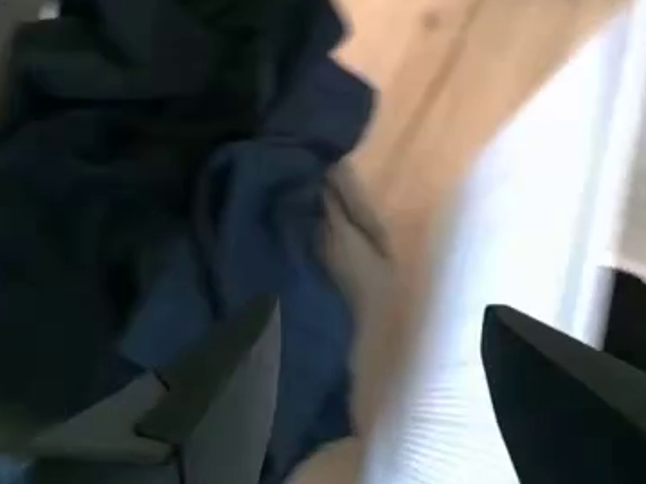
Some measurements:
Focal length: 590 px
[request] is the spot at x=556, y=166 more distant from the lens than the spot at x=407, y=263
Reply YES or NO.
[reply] NO
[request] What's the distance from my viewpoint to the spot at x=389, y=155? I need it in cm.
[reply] 41.5cm
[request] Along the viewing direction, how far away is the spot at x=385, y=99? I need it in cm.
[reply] 42.5cm
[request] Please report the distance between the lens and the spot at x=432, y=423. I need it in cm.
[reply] 28.4cm
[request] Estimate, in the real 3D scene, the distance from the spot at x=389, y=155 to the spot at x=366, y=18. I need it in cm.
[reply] 11.1cm
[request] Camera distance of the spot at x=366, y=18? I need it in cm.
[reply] 44.0cm
